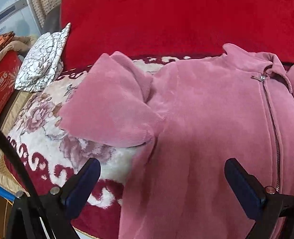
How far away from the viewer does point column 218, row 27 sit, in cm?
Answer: 36.0 cm.
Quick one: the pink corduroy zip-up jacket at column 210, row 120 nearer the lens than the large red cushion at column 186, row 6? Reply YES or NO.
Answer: YES.
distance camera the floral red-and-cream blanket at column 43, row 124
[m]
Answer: 0.335 m.
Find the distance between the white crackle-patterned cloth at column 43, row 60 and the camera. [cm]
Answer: 48.6 cm.
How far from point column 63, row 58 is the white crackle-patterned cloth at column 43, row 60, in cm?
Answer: 11.1 cm.
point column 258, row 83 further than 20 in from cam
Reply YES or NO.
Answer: NO.
